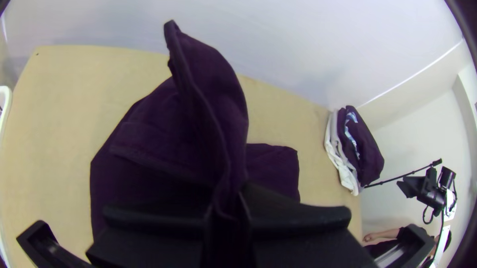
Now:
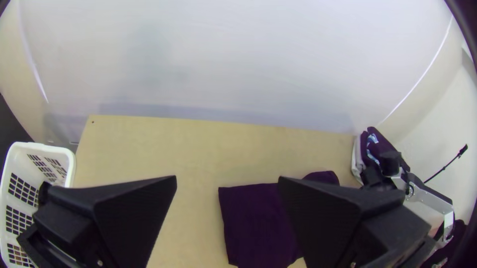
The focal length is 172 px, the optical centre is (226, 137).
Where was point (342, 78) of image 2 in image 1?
[329, 46]
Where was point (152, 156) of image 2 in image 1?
[87, 91]
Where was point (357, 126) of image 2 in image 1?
[333, 102]
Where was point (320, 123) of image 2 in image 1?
[294, 89]
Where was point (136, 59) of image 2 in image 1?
out of view
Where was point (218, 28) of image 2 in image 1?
out of view
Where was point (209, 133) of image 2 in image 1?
[163, 69]
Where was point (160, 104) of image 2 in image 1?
[115, 39]
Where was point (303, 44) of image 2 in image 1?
out of view
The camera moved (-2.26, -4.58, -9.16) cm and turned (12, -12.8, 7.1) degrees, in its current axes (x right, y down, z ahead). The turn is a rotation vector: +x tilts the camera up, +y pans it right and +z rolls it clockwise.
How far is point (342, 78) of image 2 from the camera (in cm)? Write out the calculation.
Same point in image 1: (329, 46)
Lens distortion: too large to triangulate
Estimated depth: about 52.3 cm
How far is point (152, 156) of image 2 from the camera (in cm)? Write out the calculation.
Same point in image 1: (87, 91)
Lens distortion: too large to triangulate
Estimated depth: about 37.9 cm
